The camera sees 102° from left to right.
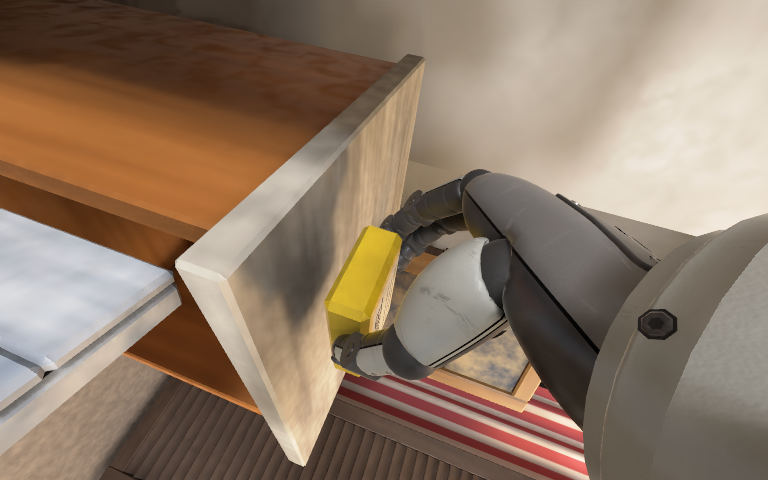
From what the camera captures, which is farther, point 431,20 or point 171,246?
point 171,246

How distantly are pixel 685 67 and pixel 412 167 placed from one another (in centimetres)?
205.4

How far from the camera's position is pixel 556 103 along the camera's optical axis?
0.327m

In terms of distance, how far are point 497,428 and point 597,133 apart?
1.236 metres

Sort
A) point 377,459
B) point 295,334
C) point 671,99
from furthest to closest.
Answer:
point 377,459, point 671,99, point 295,334

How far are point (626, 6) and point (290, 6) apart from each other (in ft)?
1.079

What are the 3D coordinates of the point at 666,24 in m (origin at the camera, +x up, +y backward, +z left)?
(0.183, -0.264, -0.240)

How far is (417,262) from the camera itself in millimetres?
297

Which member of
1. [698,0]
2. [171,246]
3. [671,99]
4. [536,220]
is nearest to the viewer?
[536,220]

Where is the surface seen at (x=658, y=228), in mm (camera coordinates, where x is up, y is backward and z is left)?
(74, -2007, -1774)

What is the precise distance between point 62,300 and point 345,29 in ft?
1.186

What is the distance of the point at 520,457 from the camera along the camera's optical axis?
3.897 feet

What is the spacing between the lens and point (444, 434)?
1.203 metres

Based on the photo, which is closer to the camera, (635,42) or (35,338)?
(35,338)

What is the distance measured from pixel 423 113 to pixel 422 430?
120.8cm

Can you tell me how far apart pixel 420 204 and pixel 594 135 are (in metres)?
0.303

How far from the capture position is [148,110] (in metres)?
0.189

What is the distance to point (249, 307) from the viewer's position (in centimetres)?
11.8

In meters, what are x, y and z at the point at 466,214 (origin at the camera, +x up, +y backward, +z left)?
(0.008, -0.100, -0.026)

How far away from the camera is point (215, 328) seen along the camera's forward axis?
128mm

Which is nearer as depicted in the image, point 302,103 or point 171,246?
point 302,103

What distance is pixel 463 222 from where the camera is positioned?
0.142m

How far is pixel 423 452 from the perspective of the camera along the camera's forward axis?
0.884 m
